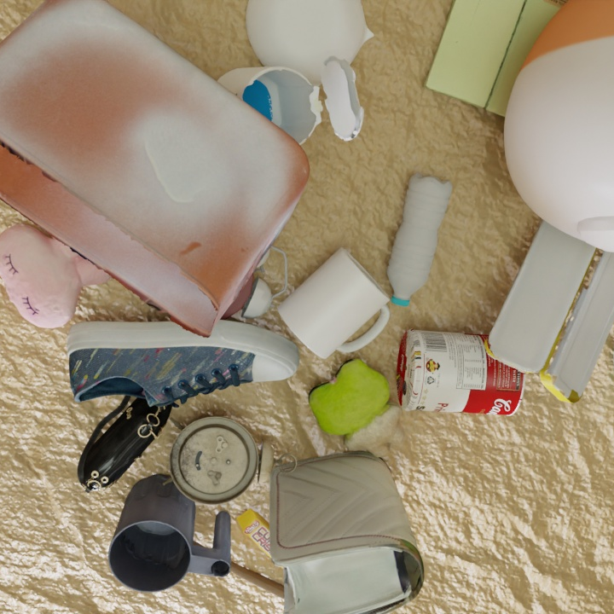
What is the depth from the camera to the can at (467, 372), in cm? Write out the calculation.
Edges: (396, 368), (524, 376)
True size parallel to the image plane ≈ 13.7 cm
Size in pixels = √((524 - 396)² + (376 - 368)²) = 128 px
Focal length ≈ 780 px
Depth = focal length · true size / size in pixels = 780 · 13.7 / 128 = 83.5 cm
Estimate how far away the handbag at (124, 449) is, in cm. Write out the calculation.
Edges: (167, 405), (86, 491)
True size parallel to the image plane ≈ 12.3 cm
Size in pixels = √((167 - 86)² + (491 - 405)²) = 118 px
Depth = focal length · true size / size in pixels = 780 · 12.3 / 118 = 81.3 cm
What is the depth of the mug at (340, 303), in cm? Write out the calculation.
Edges: (300, 342), (371, 277)
True size parallel to the image plane ≈ 10.1 cm
Size in pixels = √((371 - 300)² + (342 - 277)²) = 96 px
Depth = focal length · true size / size in pixels = 780 · 10.1 / 96 = 82.1 cm
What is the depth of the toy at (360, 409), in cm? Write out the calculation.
Edges: (310, 392), (390, 453)
True size parallel to the image plane ≈ 11.1 cm
Size in pixels = √((390 - 310)² + (453 - 392)²) = 101 px
Depth = focal length · true size / size in pixels = 780 · 11.1 / 101 = 85.7 cm
